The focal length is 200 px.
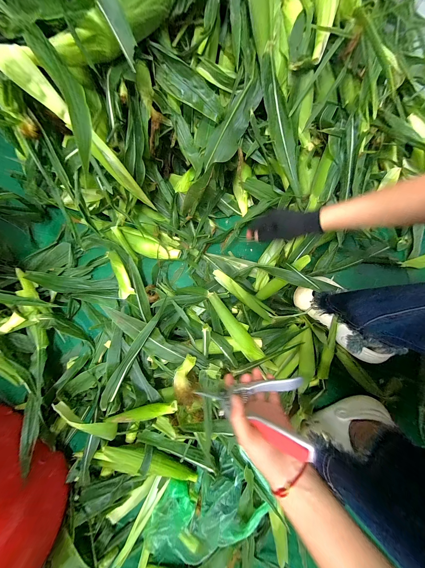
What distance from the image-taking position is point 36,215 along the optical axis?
22.99 inches

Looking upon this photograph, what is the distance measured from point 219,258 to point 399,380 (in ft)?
1.803

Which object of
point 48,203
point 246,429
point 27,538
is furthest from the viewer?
point 48,203

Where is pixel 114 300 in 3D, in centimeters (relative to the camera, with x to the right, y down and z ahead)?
(-26.9, 4.5, 54.9)

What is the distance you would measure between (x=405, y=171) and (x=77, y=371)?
99.4cm

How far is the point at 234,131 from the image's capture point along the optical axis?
0.435 m

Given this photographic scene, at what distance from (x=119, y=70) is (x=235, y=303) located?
0.502 metres

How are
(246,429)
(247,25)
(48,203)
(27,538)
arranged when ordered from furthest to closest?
(48,203), (247,25), (27,538), (246,429)

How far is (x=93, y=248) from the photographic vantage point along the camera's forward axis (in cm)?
58.3

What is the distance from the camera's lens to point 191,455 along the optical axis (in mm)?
436

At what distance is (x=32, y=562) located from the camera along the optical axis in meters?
0.352

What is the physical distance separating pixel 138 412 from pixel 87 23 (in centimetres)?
62.6

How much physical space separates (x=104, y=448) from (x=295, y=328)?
0.483 metres

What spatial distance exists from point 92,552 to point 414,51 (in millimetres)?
1244

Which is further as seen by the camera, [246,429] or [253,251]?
[253,251]

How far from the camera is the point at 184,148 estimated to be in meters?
0.444

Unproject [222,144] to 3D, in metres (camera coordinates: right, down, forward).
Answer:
(0.020, -0.295, 0.425)

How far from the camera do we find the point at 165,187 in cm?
50.1

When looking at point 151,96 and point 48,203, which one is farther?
point 48,203

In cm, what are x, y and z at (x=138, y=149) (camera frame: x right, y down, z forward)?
(-15.4, -27.9, 41.8)

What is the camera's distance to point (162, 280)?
1.819 ft

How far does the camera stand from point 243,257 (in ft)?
1.897

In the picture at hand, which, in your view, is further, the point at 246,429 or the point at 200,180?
the point at 200,180
